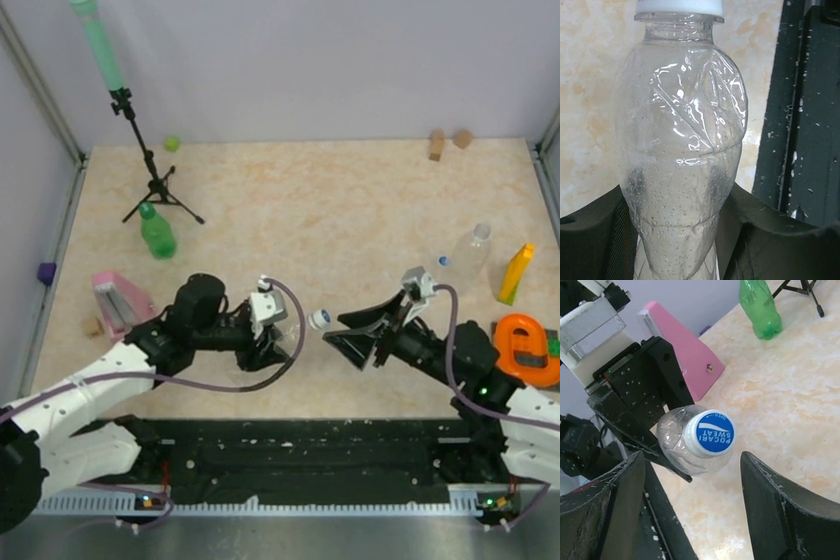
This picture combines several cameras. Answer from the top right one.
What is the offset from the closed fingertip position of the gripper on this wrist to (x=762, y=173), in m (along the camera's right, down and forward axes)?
(0.081, 0.018, 0.136)

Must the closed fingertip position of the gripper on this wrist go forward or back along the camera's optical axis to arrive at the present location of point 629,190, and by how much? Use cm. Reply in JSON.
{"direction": "back", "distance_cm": 5.4}

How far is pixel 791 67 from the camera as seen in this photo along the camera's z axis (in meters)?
0.326

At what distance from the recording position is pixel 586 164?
24.7 cm

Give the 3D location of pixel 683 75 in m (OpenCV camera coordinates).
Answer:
(-0.006, -0.022, 0.088)

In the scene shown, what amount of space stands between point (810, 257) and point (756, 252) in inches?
0.89

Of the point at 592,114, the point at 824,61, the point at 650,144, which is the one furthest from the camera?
the point at 824,61

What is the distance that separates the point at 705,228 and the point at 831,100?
278 millimetres

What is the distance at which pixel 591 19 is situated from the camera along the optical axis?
283 millimetres

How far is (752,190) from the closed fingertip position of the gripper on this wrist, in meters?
0.149

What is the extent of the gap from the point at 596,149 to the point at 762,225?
21.9 cm

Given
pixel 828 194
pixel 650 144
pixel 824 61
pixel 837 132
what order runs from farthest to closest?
pixel 824 61, pixel 837 132, pixel 828 194, pixel 650 144

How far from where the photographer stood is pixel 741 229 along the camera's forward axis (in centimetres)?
8.7

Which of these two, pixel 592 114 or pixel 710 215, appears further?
pixel 592 114

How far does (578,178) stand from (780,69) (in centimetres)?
26.6

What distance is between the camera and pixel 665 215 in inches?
3.64

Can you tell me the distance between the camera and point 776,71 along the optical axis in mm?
320

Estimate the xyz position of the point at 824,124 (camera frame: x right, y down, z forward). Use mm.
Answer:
(145, -17, 306)

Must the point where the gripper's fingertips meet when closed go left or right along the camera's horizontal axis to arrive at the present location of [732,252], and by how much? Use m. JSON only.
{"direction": "right", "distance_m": 0.026}

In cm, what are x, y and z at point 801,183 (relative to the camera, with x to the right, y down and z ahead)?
(10.9, 4.8, 28.5)

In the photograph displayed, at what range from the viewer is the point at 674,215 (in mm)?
93

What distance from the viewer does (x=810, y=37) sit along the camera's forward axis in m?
0.333

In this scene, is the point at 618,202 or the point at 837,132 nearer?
the point at 618,202

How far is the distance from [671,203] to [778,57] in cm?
28.9

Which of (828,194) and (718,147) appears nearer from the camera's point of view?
(718,147)

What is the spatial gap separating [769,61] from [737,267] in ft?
0.904

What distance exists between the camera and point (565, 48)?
270mm
